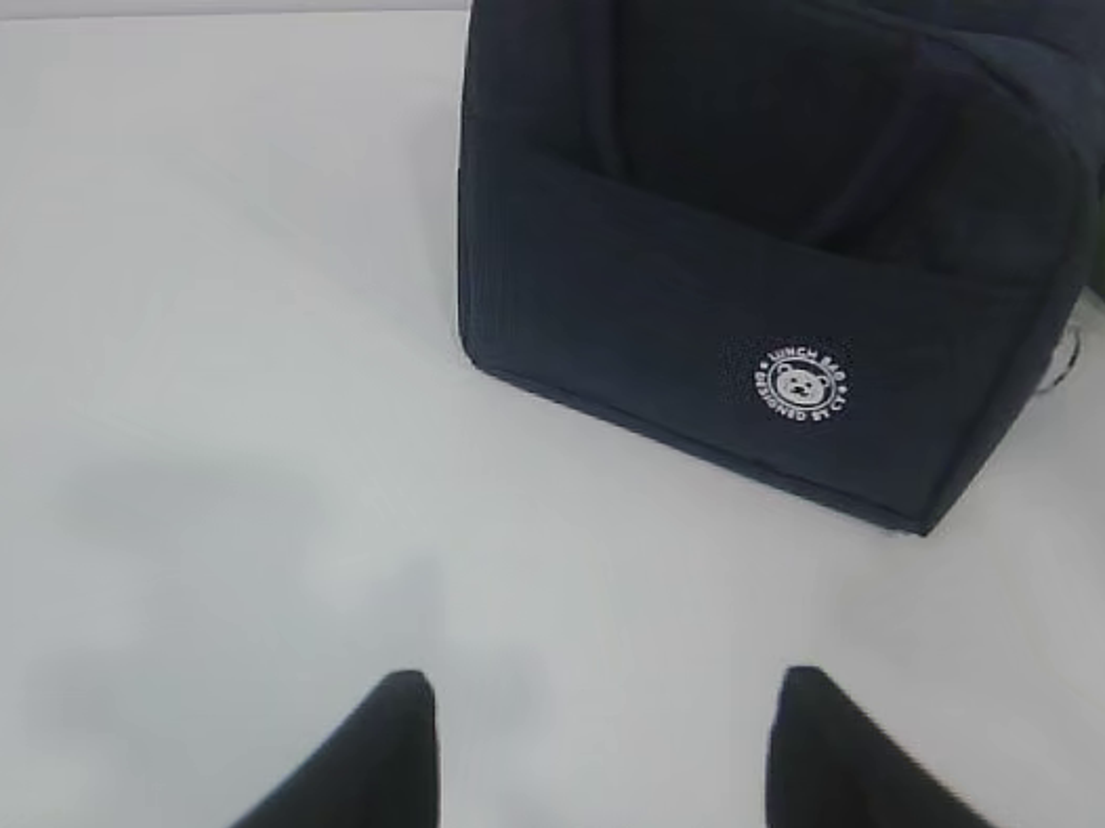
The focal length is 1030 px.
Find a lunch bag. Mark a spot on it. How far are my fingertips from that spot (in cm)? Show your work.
Where the fingertips would meet: pixel (603, 743), depth ≈ 12.0 cm
Lunch bag: pixel (776, 230), depth ≈ 34.4 cm
Forward = object depth − fingertip depth = 34.4 − 12.0 = 22.4 cm
Right of the fingertips ≈ 6.2 cm
Down from the fingertips ≈ -11.2 cm
Total distance = √(forward² + right² + down²) = √(22.4² + 6.2² + (-11.2)²) = 25.8 cm
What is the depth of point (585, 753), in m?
0.359
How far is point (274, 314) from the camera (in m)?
0.476
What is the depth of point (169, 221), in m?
0.510
